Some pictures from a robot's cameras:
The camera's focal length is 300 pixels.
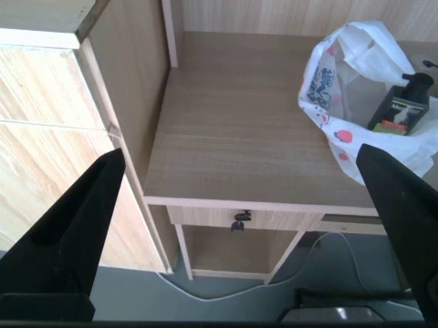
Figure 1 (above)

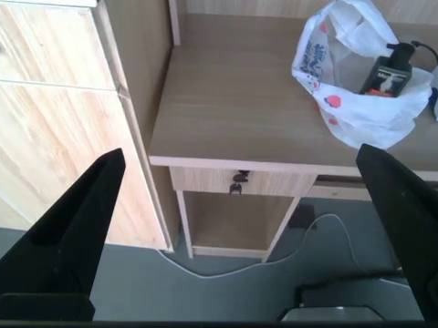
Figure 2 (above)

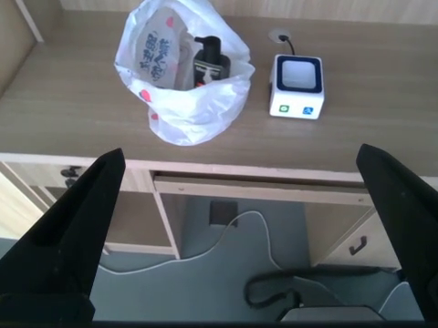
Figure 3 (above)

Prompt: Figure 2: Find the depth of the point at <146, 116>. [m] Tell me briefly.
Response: About 0.587 m.

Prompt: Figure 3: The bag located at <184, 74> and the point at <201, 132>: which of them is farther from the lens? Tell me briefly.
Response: The bag located at <184, 74>, I'd say.

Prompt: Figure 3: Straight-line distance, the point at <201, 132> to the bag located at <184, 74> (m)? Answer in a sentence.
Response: That's roughly 0.202 m.

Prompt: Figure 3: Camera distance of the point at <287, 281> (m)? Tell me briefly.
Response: 1.110 m or so.

